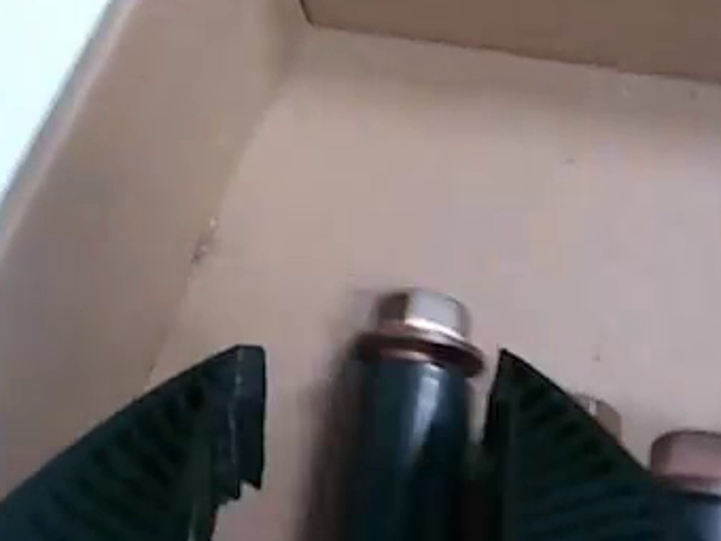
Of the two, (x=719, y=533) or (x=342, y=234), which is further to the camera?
(x=342, y=234)

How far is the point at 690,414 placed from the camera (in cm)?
15.4

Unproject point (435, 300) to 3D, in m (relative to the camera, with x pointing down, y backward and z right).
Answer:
(0.005, -0.150, 0.012)

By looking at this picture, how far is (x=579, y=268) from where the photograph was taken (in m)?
0.169

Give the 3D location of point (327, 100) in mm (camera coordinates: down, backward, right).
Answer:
(-35, -194, -7)

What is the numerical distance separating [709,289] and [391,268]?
0.054 meters

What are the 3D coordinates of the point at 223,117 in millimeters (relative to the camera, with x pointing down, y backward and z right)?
(-29, -181, -26)

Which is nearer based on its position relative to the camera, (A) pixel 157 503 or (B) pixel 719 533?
(A) pixel 157 503

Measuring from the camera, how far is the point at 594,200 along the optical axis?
174 millimetres

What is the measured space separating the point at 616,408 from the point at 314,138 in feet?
0.256

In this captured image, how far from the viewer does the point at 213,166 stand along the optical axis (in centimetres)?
18.2

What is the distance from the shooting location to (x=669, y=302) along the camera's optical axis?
16.4 cm

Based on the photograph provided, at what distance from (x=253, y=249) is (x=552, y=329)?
2.26 inches

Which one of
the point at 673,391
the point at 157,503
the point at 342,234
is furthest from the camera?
the point at 342,234

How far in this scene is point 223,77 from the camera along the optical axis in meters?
0.177

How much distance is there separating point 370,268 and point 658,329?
5.1 centimetres

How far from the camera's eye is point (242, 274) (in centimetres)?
17.9

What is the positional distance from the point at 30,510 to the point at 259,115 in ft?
0.366

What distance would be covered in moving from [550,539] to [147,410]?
5.1cm

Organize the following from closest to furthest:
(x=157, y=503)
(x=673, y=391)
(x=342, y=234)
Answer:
(x=157, y=503) < (x=673, y=391) < (x=342, y=234)

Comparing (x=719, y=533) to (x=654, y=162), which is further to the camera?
(x=654, y=162)

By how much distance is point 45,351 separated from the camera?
14.2 centimetres

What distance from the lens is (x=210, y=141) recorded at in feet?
0.586
